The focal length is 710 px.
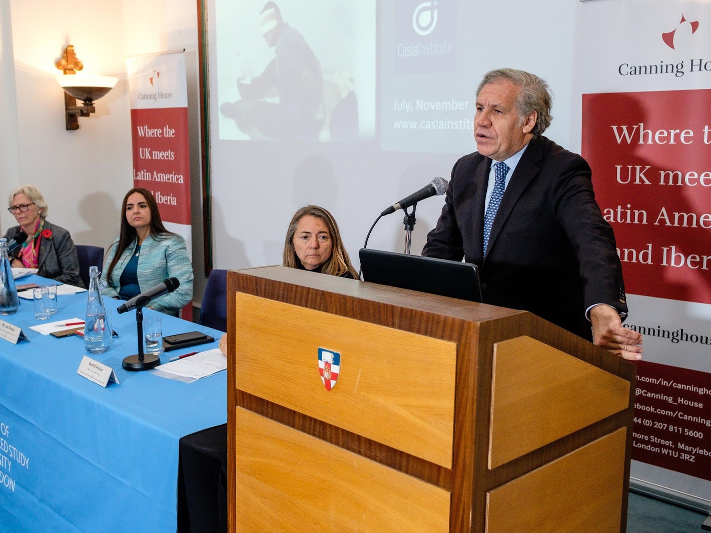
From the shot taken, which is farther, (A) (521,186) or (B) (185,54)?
(B) (185,54)

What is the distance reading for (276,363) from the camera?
4.69 ft

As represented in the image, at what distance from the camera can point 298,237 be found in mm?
3052

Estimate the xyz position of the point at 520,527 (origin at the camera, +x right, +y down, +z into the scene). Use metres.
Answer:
(0.28, 0.44, 1.20)

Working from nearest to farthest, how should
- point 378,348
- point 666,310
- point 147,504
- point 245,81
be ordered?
point 378,348 → point 147,504 → point 666,310 → point 245,81

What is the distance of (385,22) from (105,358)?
261 centimetres

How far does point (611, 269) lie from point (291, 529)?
0.99 metres

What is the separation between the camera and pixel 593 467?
1.38 meters

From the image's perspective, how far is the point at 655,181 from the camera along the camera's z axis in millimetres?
2985

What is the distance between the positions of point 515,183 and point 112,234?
16.7ft

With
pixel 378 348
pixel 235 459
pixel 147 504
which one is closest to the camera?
pixel 378 348

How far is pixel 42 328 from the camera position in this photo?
117 inches

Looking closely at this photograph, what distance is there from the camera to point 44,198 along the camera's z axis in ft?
19.1

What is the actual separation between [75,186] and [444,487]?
5711 mm

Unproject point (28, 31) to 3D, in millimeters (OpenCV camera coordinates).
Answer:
(-2580, -1855, 5682)

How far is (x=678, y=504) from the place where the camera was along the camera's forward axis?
121 inches

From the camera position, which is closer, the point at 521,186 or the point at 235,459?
the point at 235,459

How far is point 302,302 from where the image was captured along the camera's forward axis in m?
1.36

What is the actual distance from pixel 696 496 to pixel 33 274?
373 cm

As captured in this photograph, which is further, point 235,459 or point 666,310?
point 666,310

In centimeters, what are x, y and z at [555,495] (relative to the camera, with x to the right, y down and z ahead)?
(36, 41, 127)

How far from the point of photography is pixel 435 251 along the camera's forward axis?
2429mm

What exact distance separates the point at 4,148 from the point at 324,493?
216 inches
